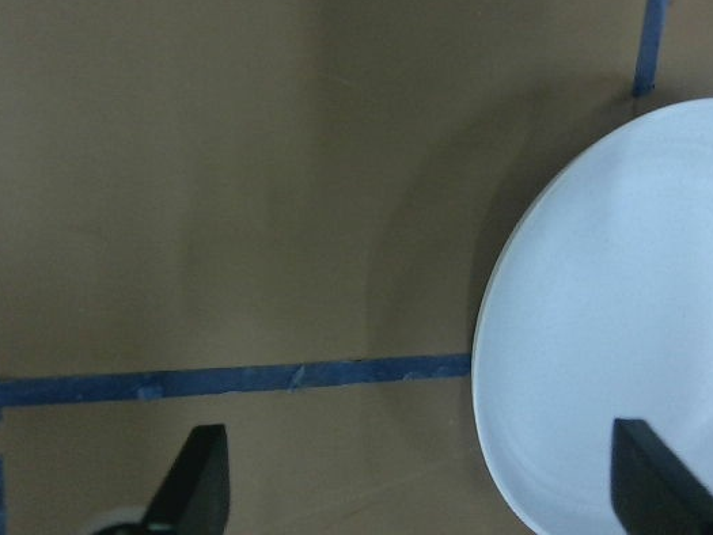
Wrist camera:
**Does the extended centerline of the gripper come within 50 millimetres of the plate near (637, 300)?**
no

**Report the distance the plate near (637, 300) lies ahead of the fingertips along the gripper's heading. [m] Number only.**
0.117

